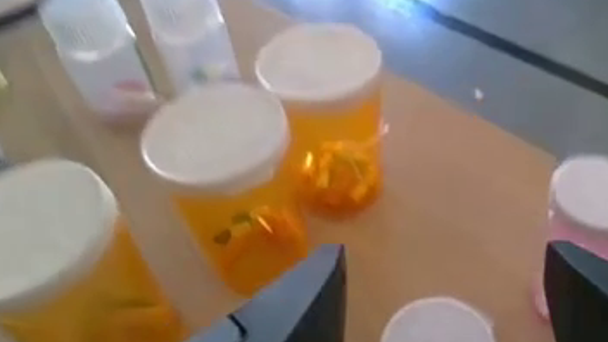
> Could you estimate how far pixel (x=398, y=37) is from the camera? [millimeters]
2106 mm, roughly.
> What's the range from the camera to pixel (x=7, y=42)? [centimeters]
Pixel (x=7, y=42) sits about 37.0 cm away.
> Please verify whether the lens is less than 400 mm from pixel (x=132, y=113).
Yep
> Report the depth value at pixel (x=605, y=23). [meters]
Roughly 1.971 m from the viewpoint.
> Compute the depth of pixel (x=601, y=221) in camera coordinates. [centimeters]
Its depth is about 13.9 cm.
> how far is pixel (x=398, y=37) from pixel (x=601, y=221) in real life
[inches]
About 80.9 in.
